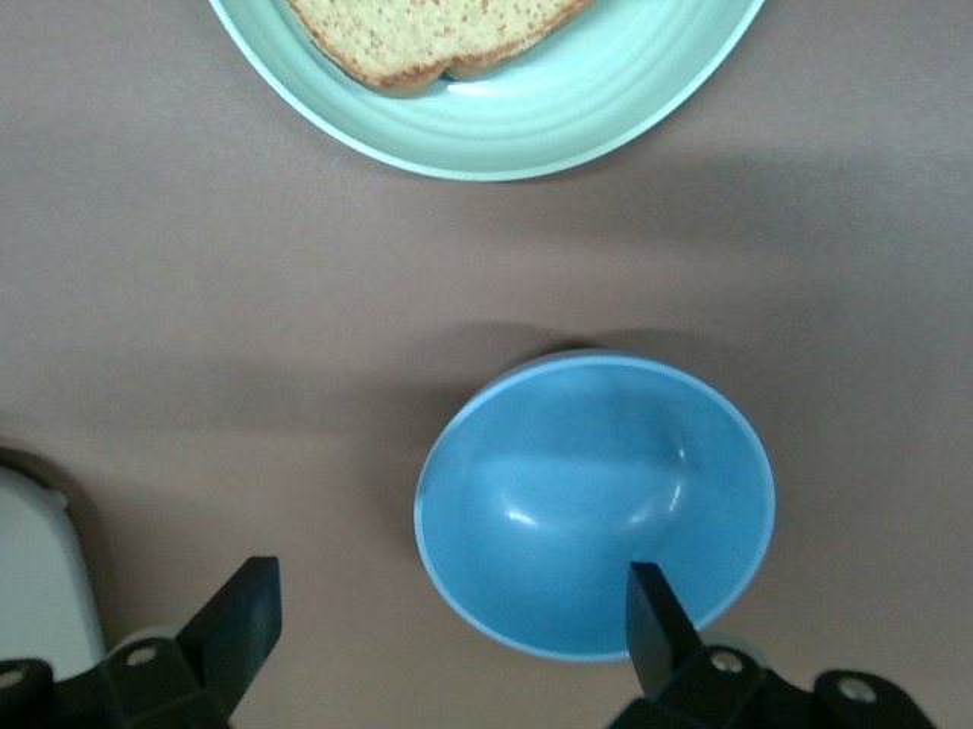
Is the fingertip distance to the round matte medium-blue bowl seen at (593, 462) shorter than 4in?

no

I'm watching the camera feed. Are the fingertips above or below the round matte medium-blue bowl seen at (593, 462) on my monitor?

below

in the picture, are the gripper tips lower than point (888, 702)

no

